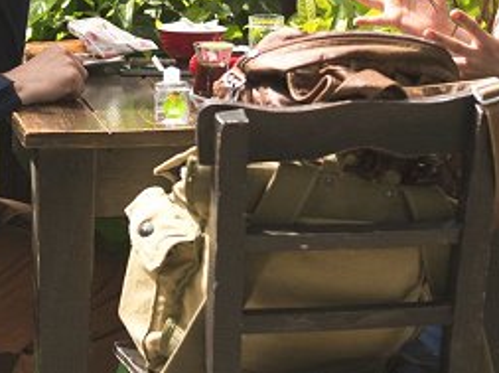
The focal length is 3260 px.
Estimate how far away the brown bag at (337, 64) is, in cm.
494.8
